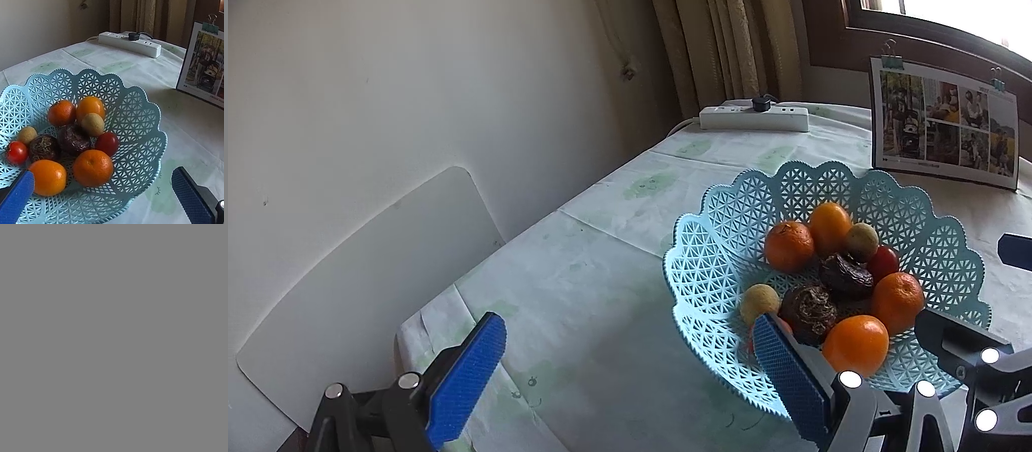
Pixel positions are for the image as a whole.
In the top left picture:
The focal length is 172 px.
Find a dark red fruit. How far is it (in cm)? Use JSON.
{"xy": [108, 143], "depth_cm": 18.5}
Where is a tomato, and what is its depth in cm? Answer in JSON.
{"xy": [17, 151], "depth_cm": 17.3}
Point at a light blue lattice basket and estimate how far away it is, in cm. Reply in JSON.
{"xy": [133, 115], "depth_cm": 20.9}
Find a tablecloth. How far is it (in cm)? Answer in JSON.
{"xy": [216, 160], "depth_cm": 19.6}
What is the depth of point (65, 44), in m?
0.744
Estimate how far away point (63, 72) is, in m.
0.243
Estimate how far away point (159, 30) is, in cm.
65.8
